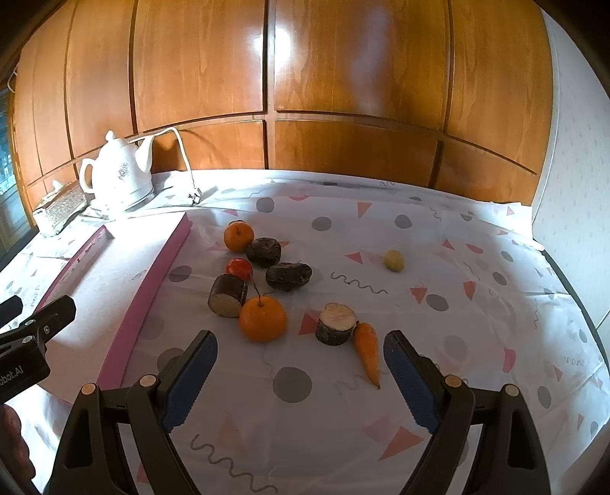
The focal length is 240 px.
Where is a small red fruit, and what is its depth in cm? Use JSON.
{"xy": [238, 267], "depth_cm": 25.0}
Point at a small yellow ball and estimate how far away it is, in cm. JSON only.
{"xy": [392, 260], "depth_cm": 28.2}
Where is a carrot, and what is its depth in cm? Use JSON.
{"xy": [365, 337], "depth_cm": 19.2}
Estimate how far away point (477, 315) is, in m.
0.222
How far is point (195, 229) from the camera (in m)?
0.340
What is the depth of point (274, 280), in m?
0.236
